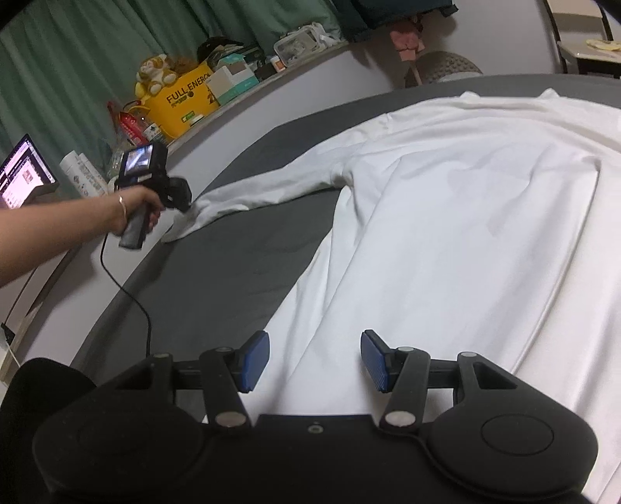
* **camera depth of the white shirt near (x=466, y=217):** 0.23 m
* **depth of the grey bed near (x=233, y=264):** 0.36 m
* **the spot at pixel (x=485, y=74) distance from lens:** 1.20 m
